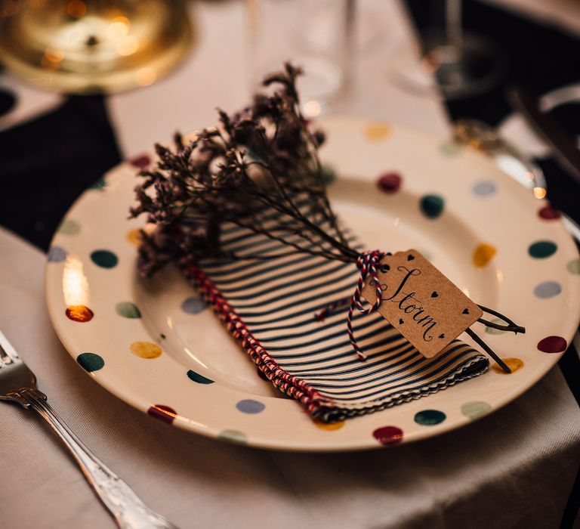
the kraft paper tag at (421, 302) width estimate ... 3 cm
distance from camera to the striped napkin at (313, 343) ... 50 cm
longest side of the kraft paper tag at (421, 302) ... 5 cm
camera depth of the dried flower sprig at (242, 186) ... 52 cm
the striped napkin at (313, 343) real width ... 8 cm
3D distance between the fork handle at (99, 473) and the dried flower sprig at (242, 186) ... 17 cm
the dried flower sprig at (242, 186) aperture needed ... 11 cm
